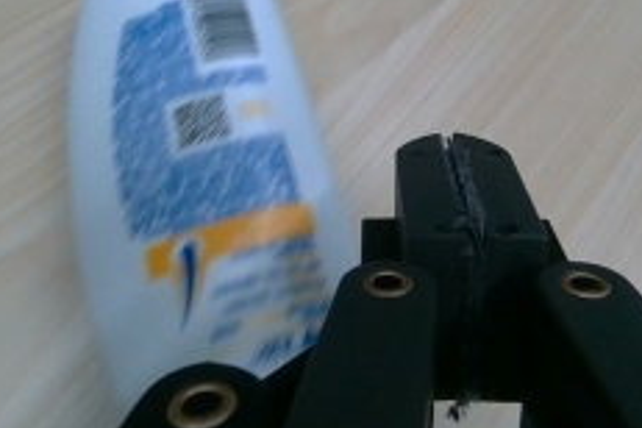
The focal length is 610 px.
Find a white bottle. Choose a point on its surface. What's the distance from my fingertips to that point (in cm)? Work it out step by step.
Where the fingertips would meet: at (446, 184), depth ≈ 11.4 cm
White bottle: at (212, 226), depth ≈ 12.5 cm
Ahead = object depth - fingertip depth = 12.5 - 11.4 = 1.1 cm
Right of the fingertips ≈ -4.7 cm
Down from the fingertips ≈ 0.9 cm
Straight-line distance = √(ahead² + right² + down²) = √(1.1² + (-4.7)² + 0.9²) = 4.9 cm
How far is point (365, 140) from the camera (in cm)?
18.4
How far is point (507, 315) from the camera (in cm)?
7.8
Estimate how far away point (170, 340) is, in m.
0.12
